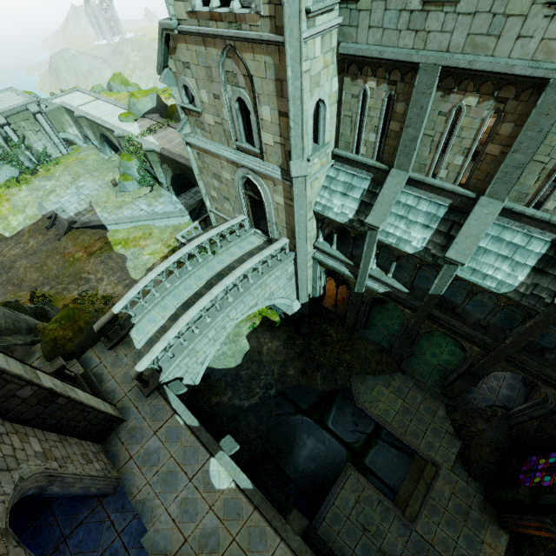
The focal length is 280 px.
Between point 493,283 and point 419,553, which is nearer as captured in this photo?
point 493,283

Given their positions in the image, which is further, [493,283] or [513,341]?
[513,341]

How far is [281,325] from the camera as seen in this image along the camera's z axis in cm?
1908

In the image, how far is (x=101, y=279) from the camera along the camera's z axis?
23641 millimetres

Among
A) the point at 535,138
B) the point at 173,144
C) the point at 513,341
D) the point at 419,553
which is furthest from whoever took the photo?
the point at 173,144

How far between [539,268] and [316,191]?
28.4 feet

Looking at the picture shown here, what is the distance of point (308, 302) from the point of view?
1955 cm

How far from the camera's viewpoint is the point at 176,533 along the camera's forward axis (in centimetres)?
845

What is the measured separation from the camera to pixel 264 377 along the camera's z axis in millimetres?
17484

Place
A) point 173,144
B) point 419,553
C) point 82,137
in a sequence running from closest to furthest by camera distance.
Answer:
point 419,553
point 173,144
point 82,137

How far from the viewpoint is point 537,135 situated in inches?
295

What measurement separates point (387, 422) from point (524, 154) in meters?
13.6

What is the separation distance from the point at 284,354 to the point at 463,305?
1058 cm

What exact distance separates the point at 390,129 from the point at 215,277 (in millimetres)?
9835

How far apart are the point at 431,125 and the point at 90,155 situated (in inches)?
1566

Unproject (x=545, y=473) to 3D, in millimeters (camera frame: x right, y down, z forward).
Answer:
(12830, 9367, 13352)

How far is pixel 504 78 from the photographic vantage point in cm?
736

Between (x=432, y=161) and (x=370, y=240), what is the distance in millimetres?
3686

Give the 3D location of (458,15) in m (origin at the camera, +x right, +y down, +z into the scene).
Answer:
(4.59, -6.69, 7.08)

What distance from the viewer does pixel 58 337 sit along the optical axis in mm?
12211

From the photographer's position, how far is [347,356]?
17.5m

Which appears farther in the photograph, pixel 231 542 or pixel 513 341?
pixel 513 341

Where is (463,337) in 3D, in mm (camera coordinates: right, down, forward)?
(8173, 2622, 12250)
